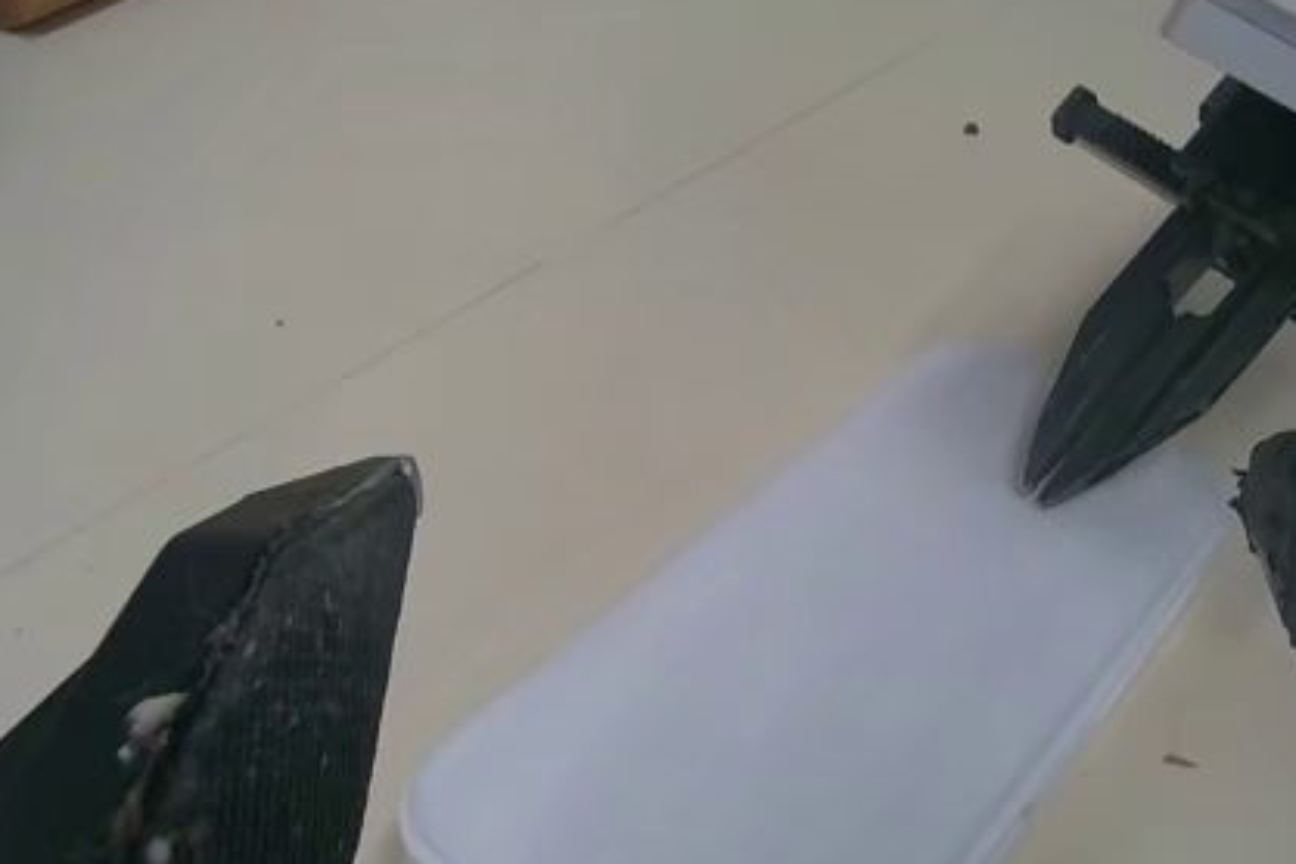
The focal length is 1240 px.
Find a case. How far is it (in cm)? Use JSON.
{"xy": [834, 722], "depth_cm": 26.4}
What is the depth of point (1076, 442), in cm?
30.7
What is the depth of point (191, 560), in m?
0.075
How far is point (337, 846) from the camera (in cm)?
8.1
